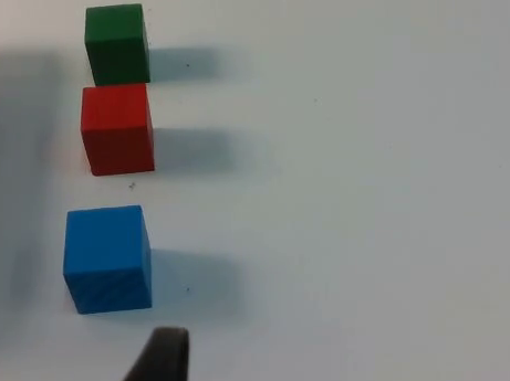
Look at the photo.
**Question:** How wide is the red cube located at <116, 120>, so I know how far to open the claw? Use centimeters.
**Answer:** 5.0 centimeters

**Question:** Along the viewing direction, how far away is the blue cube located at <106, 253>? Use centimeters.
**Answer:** 41.6 centimeters

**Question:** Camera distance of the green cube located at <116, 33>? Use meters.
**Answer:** 0.566 meters

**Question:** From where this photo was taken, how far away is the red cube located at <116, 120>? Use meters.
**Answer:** 0.495 meters

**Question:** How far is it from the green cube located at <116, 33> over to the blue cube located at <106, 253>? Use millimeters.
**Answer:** 228 millimeters

